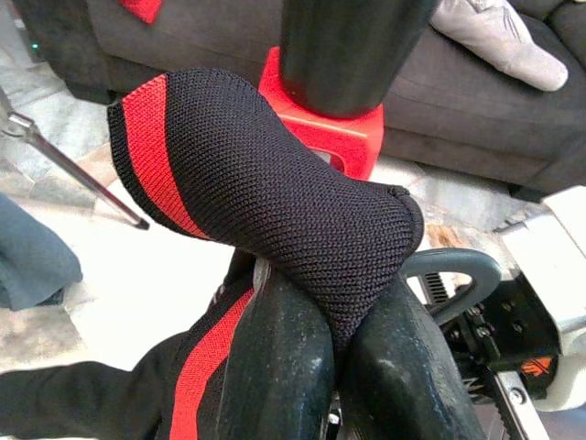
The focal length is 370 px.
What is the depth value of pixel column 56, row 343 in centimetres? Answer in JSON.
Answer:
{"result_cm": 74.1}
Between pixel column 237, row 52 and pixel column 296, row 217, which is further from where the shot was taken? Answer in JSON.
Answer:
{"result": "pixel column 237, row 52"}
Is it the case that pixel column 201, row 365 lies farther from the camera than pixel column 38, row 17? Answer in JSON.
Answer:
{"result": false}
